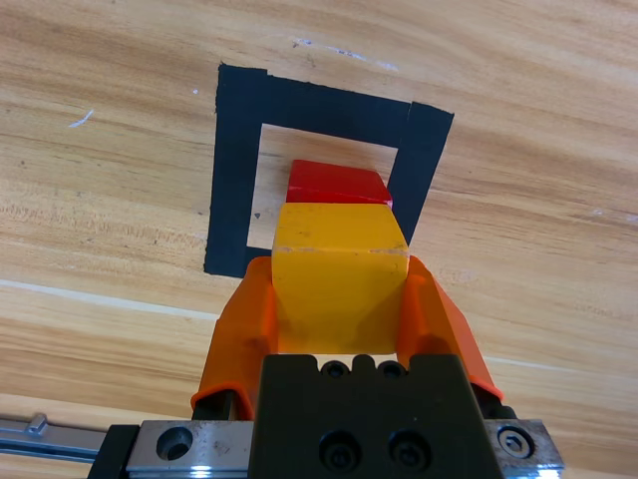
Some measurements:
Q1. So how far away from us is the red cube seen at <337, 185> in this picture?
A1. about 15.4 cm

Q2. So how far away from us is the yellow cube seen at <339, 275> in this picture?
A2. about 12.2 cm

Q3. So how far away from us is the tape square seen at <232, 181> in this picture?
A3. about 18.5 cm

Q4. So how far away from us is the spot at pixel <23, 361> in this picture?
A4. about 23.8 cm

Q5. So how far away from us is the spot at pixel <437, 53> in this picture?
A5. about 15.9 cm

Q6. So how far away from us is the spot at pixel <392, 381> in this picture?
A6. about 7.7 cm

